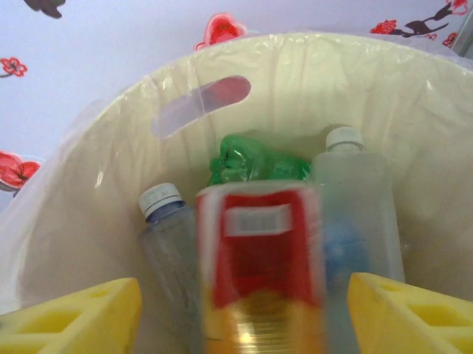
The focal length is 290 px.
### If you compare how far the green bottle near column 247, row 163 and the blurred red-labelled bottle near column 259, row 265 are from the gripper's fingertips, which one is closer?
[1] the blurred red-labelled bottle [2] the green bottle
[1]

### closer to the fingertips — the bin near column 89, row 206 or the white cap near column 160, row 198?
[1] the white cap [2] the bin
[2]

